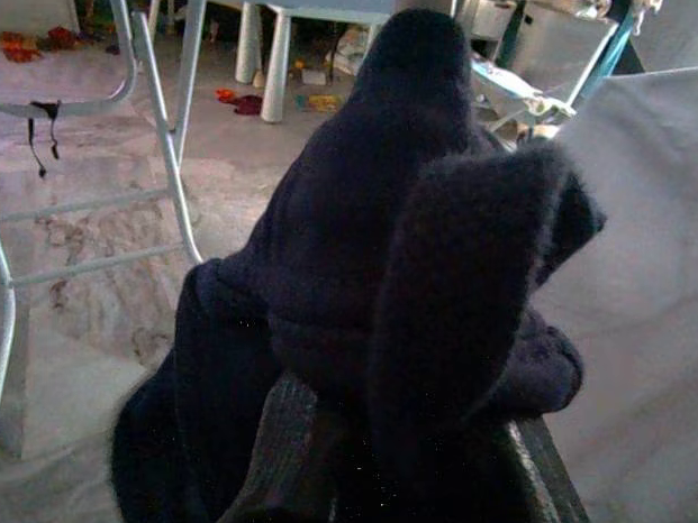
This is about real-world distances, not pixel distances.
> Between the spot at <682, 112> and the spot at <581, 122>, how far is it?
79 millimetres.
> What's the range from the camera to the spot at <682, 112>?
393 millimetres.
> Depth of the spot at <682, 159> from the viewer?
406 millimetres.
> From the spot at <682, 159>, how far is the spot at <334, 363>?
471 millimetres.
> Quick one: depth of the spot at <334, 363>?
62 millimetres.
